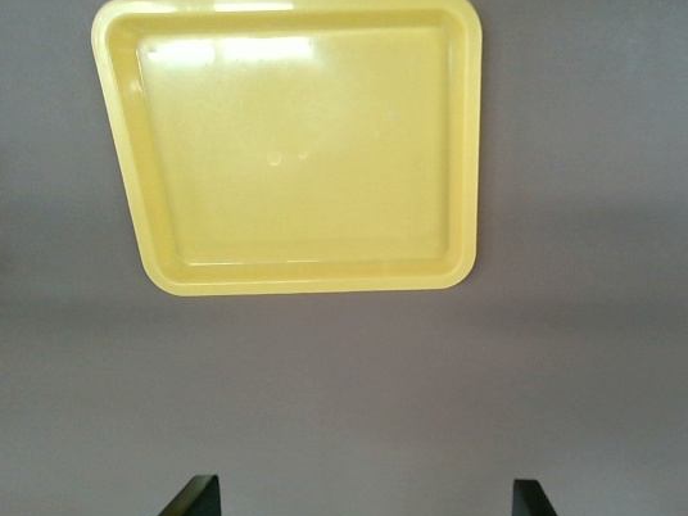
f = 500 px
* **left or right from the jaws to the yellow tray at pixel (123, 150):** Left.
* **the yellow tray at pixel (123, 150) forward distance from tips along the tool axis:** 314 mm.
